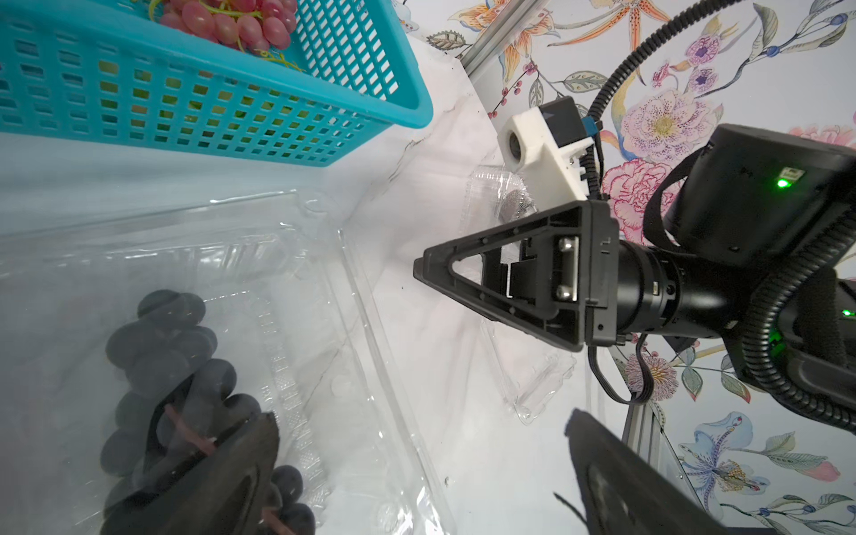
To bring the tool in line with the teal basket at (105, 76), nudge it left.
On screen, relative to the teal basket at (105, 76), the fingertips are lower.
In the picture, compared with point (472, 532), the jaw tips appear higher.
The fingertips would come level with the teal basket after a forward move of 8.6 centimeters.
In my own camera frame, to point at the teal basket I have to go up.
